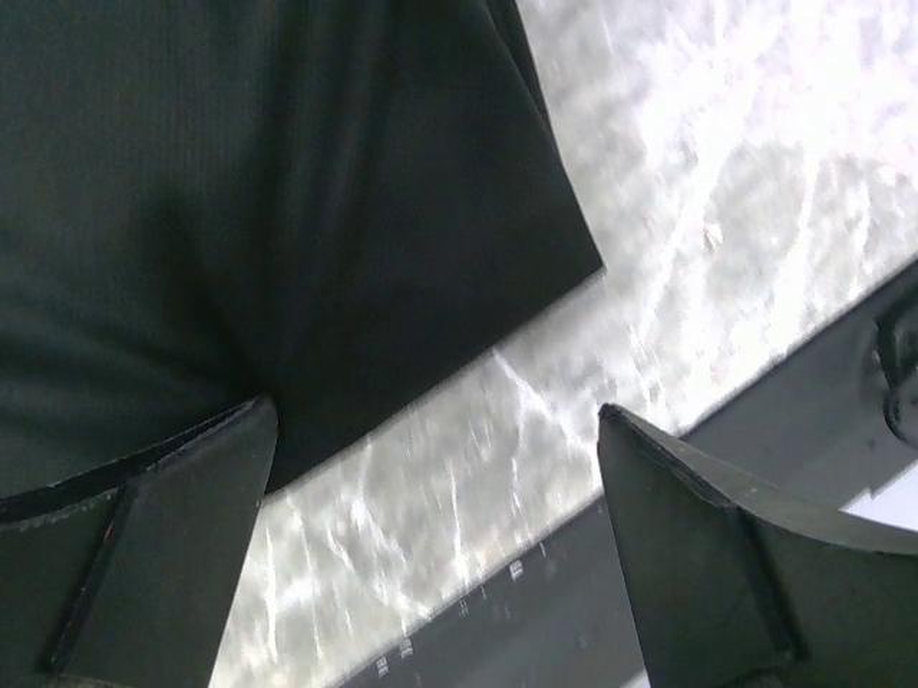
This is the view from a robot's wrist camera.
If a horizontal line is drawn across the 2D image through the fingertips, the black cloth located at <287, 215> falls above it.
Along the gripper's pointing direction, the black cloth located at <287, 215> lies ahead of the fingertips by 2.2 cm.
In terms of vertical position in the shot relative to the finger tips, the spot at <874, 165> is further up.
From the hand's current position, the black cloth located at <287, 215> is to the left.
